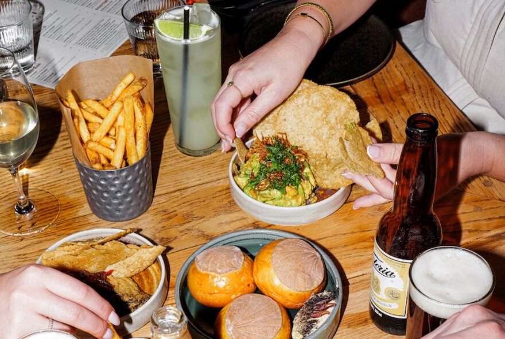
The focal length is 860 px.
<question>need width of the paper cone
Roughly is fine.</question>
<answer>10 centimeters</answer>
<question>Length of the brown glass bottle at column 406, row 225 (longest side)? Roughly is fine.</question>
<answer>19 centimeters</answer>
<question>Verify: width of the small white bowl at column 282, row 211 > 14 centimeters?</question>
<answer>no</answer>
<question>Is the drinking glass at column 191, row 78 more than 2.8 centimeters wide, edge to edge?</question>
<answer>yes</answer>
<question>how wide the brown glass bottle at column 406, row 225 is? Roughly is fine.</question>
<answer>5 centimeters</answer>
